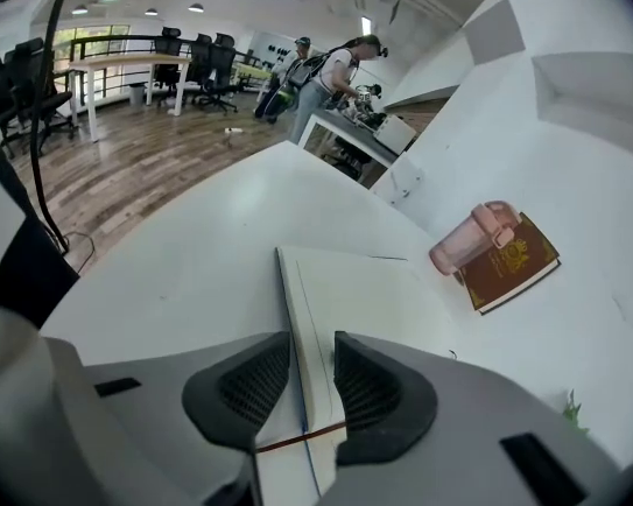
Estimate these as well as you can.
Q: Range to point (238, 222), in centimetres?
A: 15.8 centimetres
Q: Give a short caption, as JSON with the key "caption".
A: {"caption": "A gripper over an open notebook on a white table in a shared workspace"}
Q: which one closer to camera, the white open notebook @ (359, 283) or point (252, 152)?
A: the white open notebook @ (359, 283)
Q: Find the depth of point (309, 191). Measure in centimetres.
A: 24.9 centimetres
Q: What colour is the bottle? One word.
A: Pink
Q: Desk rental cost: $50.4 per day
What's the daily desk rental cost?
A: The desk rental costs $50.4 per day.
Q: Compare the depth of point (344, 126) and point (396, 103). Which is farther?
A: point (396, 103)
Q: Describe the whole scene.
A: A gripper with two dark, ridged fingers reaches over an open notebook on a white table, with a pink bottle and a brown book off to the right. Behind it is a bright room with a wood-look floor, desks and black office chairs. Two people wearing caps are in the background, one of them leaning over a table of equipment.
